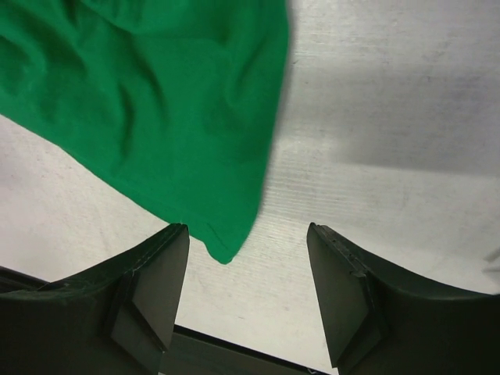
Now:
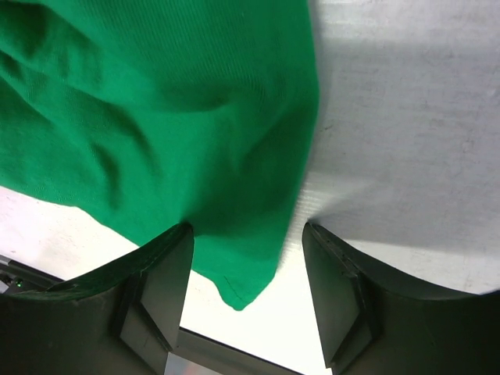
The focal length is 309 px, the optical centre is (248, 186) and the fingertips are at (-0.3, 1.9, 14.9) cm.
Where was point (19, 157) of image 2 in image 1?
[55, 98]
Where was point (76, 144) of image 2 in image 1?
[103, 90]
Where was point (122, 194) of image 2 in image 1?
[132, 140]
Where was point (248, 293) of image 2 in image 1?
[232, 242]
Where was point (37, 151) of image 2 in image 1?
[70, 95]
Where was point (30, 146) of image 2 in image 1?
[65, 90]
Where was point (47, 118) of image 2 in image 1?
[85, 62]
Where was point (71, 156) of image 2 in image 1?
[98, 100]
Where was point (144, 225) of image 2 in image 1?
[148, 170]
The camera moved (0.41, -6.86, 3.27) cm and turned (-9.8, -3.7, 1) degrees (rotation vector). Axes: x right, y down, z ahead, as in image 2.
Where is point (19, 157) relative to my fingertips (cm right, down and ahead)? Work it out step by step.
Same point in image 1: (55, 98)
Lens distortion: small
With the camera's turn undone = (55, 98) rotated by (9.8, 3.7, -1) degrees = (69, 45)
Shift in y = 45 - 157 = -112 px
Pixels from centre = 45 - 186 = -141 px
Depth = (focal length · move down - pixels from centre · move ahead) / shift = (309 · (-6.86) - (-141) · 3.27) / (-112) = (-2119.74 - (-461.07)) / (-112) = -1658.67 / (-112) = 14.8 cm
Right of the camera = (x - centre x) · depth / focal length = (19 - 248) · 14.8 / 309 = -11.0 cm
Down from the camera = (y - centre y) · depth / focal length = (157 - 186) · 14.8 / 309 = -1.4 cm
Offset = (right, down, depth) - fingertips = (-11.0, -1.4, 14.8) - (-0.3, 1.9, 14.9) = (-10.7, -3.3, -0.1) cm
Between the fingers? no
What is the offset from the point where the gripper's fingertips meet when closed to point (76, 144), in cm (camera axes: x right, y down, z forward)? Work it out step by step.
Same point in image 1: (103, 90)
Lens distortion: small
With the camera's turn undone = (103, 90) rotated by (9.8, 3.7, -1) degrees = (115, 35)
Shift in y = 35 - 144 = -109 px
Pixels from centre = 35 - 186 = -151 px
Depth = (focal length · move down - pixels from centre · move ahead) / shift = (309 · (-6.86) - (-151) · 3.27) / (-109) = (-2119.74 - (-493.77)) / (-109) = -1625.97 / (-109) = 14.9 cm
Right of the camera ≈ -8.4 cm
Down from the camera ≈ -2.0 cm
Offset = (right, down, depth) - fingertips = (-8.4, -2.0, 14.9) - (-0.3, 1.9, 14.9) = (-8.1, -3.9, 0.0) cm
Between the fingers? no
